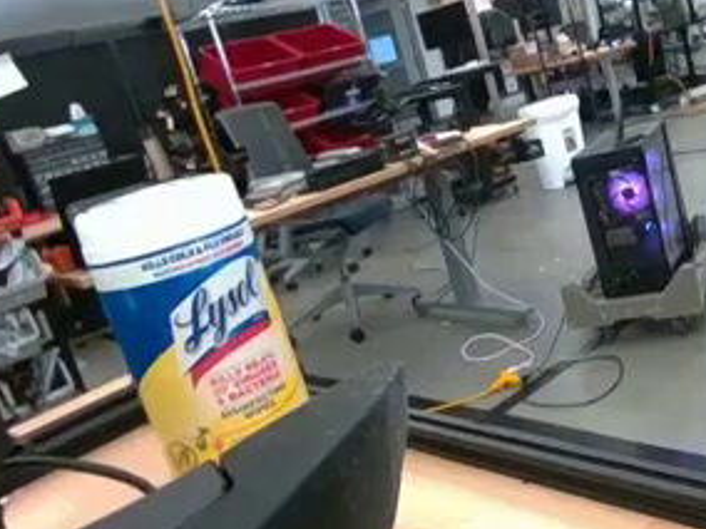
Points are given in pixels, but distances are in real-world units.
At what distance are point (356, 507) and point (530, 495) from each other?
0.40m

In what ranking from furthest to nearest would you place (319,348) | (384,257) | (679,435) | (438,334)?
(384,257)
(319,348)
(438,334)
(679,435)

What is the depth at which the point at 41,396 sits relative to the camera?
2264mm

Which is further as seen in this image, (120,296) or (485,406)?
(485,406)

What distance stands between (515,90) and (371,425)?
4702mm

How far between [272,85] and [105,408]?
13.853ft

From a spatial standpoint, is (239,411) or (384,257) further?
(384,257)

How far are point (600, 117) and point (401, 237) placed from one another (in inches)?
55.38

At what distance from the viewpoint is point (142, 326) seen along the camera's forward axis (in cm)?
55.1

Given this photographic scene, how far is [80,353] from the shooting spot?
8.564 feet

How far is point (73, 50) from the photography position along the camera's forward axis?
4701mm

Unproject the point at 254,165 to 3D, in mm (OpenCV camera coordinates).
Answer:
(-388, -414, 3525)

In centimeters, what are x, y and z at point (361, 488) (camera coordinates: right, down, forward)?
(0.1, 2.4, 8.8)

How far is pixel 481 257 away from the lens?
153.00 inches

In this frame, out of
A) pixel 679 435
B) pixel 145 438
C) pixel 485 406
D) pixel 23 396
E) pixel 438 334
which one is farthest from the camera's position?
pixel 438 334

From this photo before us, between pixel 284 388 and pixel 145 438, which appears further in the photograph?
pixel 145 438

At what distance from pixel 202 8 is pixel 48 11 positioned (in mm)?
800

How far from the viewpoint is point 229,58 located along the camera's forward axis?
4838mm

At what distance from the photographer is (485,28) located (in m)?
4.62

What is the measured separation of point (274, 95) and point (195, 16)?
0.60m

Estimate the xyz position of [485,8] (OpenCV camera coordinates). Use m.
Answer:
(0.777, -1.498, 4.669)

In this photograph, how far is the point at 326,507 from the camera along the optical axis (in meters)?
0.08

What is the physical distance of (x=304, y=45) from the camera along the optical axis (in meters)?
4.98
